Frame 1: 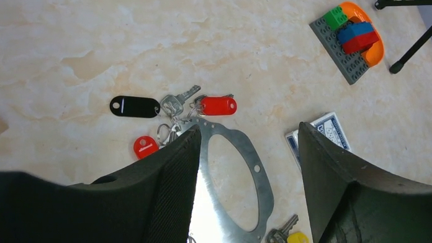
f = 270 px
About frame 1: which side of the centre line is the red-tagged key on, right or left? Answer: Left
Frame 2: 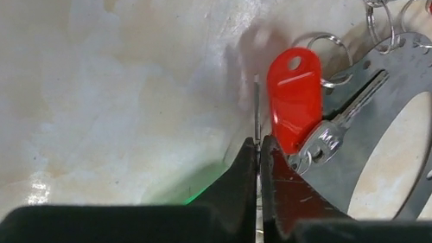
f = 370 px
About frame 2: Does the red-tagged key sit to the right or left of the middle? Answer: Right
